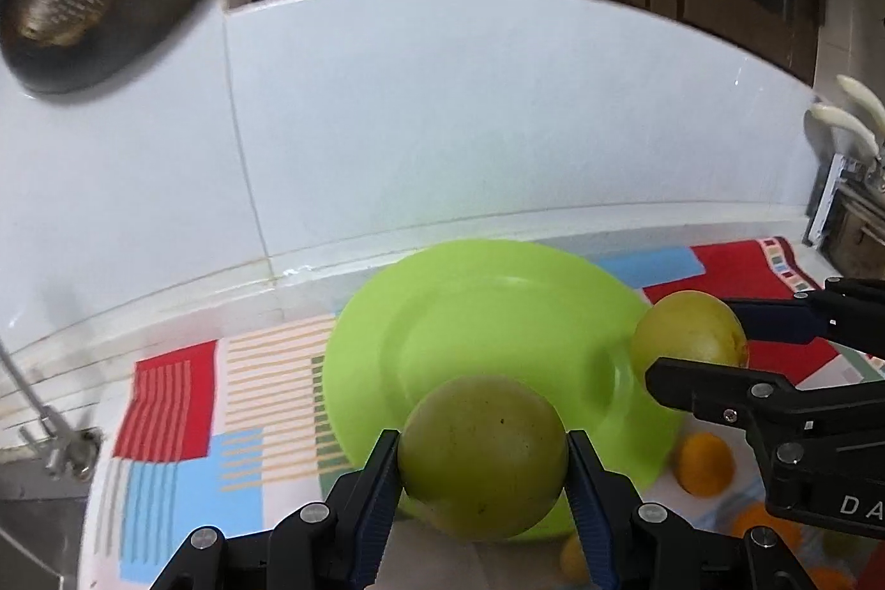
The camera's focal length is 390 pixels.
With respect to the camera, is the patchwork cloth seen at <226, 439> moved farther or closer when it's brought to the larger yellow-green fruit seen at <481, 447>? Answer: closer
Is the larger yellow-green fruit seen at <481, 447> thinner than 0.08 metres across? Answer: yes
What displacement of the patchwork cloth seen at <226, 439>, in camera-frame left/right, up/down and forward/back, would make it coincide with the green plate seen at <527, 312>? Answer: right by 0.198 metres / up by 0.084 metres / forward by 0.071 metres
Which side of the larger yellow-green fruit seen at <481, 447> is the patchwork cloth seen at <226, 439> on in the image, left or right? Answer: left
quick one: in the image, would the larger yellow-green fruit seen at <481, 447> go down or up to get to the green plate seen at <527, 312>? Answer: up
